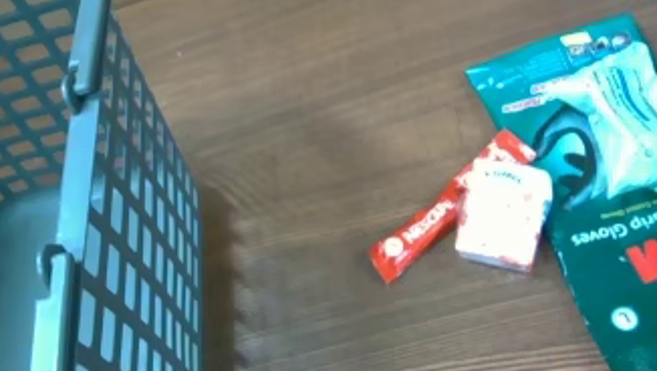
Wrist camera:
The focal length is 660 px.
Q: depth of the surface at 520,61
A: 58.9 centimetres
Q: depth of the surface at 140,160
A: 40.9 centimetres
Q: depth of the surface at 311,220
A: 57.0 centimetres
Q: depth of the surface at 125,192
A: 36.9 centimetres
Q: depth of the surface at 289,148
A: 61.6 centimetres
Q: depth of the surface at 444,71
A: 62.1 centimetres
